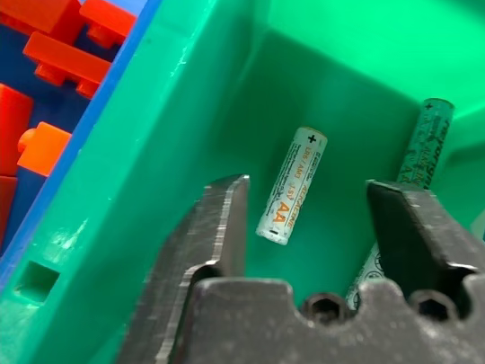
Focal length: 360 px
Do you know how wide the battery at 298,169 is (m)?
0.014 meters
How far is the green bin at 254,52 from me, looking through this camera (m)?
0.161 meters
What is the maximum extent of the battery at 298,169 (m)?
0.051 meters
